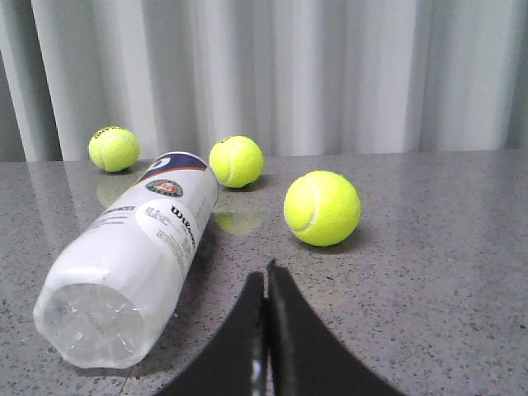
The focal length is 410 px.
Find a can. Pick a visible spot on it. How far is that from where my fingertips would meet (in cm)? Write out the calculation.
Where the fingertips would meet: at (271, 299), depth: about 11.7 cm
Can: at (153, 235), depth: about 25.0 cm
Forward = object depth - fingertip depth = 25.0 - 11.7 = 13.3 cm
Right of the fingertips: about -7.0 cm
Down from the fingertips: about -0.3 cm
Total distance = sqrt(forward^2 + right^2 + down^2) = sqrt(13.3^2 + (-7.0)^2 + (-0.3)^2) = 15.0 cm
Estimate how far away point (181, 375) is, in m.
0.067
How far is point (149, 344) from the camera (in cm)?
22.2
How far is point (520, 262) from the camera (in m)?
0.323
